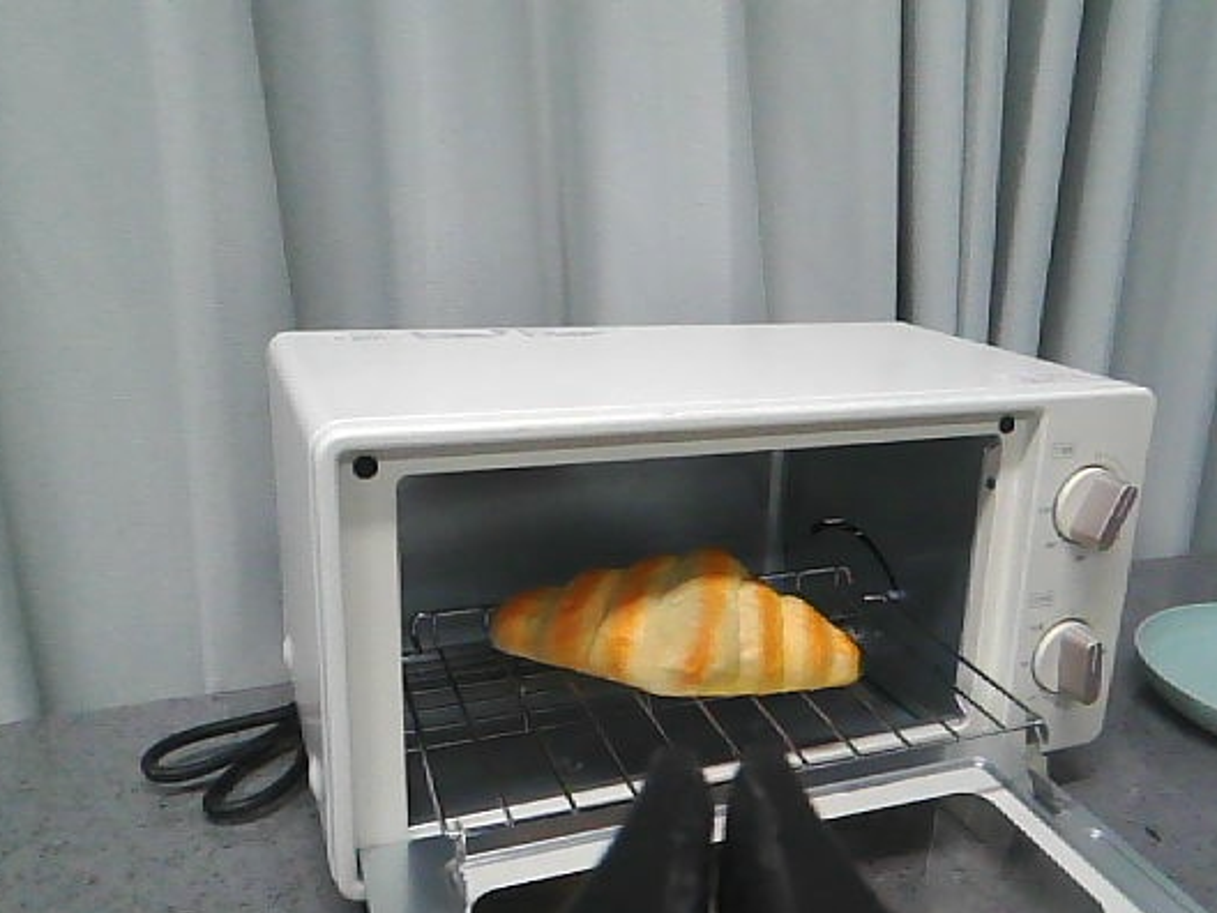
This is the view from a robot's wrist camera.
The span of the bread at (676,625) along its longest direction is 14.6 centimetres.
